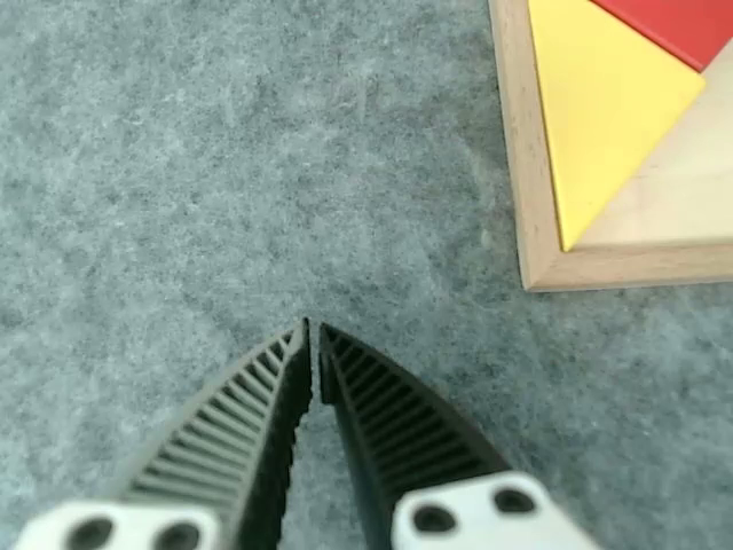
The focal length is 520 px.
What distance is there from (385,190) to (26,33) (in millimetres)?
146

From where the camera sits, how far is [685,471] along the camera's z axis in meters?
0.148

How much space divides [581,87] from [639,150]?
0.94 inches

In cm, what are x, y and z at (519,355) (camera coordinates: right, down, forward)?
(4.9, 2.6, 15.5)

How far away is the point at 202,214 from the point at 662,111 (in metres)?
0.142

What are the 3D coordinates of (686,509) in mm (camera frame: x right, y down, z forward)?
(94, 68, 147)

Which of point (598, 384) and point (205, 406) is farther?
point (598, 384)

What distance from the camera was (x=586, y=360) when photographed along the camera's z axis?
15.3cm

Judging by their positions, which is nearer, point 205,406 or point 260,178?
point 205,406

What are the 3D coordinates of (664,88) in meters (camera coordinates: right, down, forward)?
(0.087, -0.050, 0.146)

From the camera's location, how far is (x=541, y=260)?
0.150 metres

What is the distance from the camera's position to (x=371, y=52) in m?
0.183

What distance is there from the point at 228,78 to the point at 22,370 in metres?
0.119

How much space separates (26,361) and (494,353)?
0.150 m

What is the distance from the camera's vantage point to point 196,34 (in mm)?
187

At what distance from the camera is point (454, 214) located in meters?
0.171

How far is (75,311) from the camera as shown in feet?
0.567

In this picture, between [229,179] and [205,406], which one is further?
[229,179]

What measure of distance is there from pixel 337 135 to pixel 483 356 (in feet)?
0.283

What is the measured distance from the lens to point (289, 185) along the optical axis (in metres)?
0.173

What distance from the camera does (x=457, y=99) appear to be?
0.179 meters
